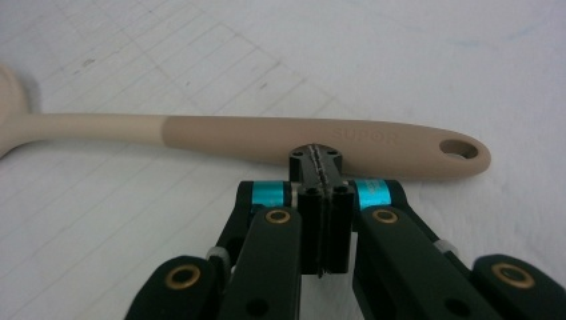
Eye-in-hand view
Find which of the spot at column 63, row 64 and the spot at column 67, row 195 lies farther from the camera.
The spot at column 63, row 64
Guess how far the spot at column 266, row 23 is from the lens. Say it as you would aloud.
Seventeen centimetres
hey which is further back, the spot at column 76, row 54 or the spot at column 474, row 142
The spot at column 76, row 54
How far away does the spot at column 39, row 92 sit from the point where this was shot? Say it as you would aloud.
Eighteen centimetres
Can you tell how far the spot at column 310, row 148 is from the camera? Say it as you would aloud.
Nine centimetres
